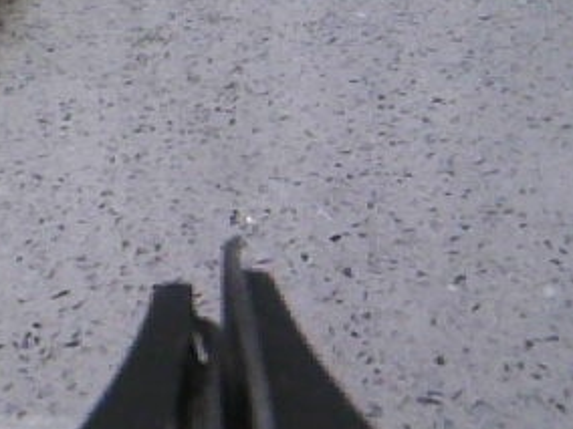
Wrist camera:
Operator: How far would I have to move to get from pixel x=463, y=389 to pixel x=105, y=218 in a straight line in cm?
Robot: The Euclidean distance from pixel x=463, y=389 to pixel x=105, y=218 measures 9 centimeters.
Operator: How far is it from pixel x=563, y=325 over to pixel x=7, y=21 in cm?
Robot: Taking depth into account, pixel x=563, y=325 and pixel x=7, y=21 are 19 centimeters apart.
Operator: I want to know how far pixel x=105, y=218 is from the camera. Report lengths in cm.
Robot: The camera is separated from pixel x=105, y=218 by 23 centimeters.
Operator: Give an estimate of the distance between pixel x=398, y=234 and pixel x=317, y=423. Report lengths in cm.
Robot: The Euclidean distance from pixel x=398, y=234 to pixel x=317, y=423 measures 15 centimeters.
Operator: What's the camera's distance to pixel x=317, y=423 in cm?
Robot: Pixel x=317, y=423 sits 8 centimeters from the camera.
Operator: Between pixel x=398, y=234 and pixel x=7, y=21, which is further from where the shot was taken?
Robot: Out of pixel x=7, y=21 and pixel x=398, y=234, the one further from the camera is pixel x=7, y=21.
